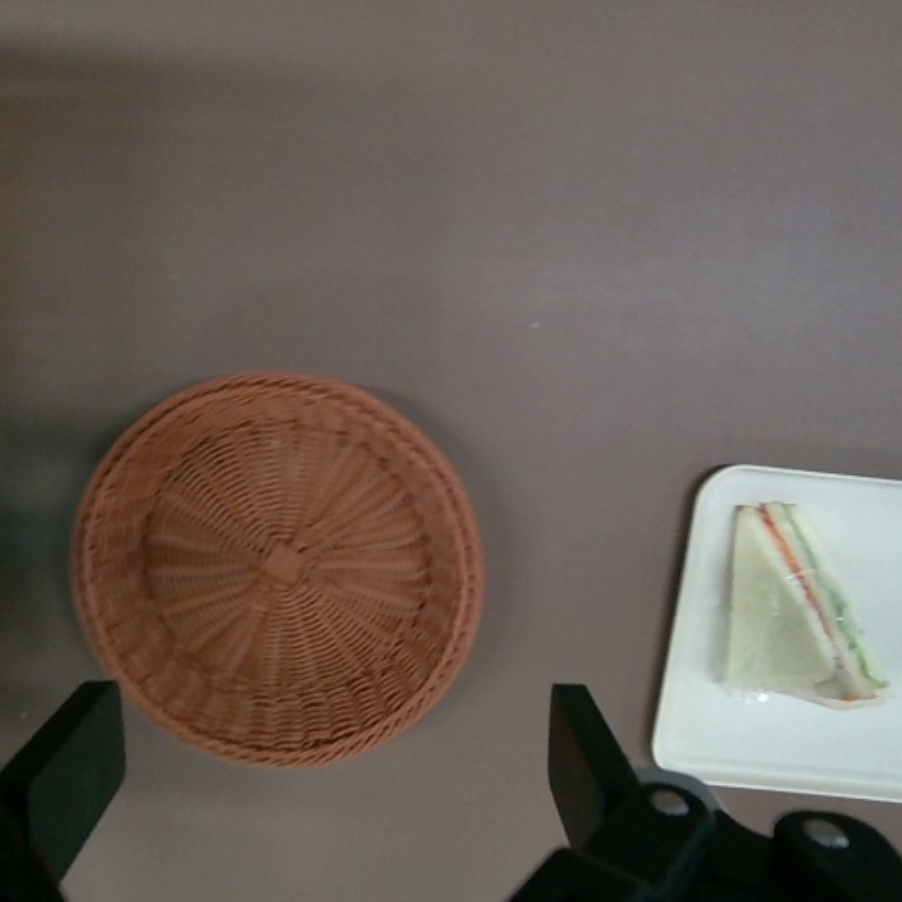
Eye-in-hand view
- Question for the scene: gripper goes 18 centimeters ahead in its facing direction — is the reddish-brown wicker basket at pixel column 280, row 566 still beyond it?
- Yep
- Work out how far left or right the reddish-brown wicker basket is from the claw. No need to be exact.
- The lateral offset of the reddish-brown wicker basket from the gripper fingertips is 7 centimeters to the left.
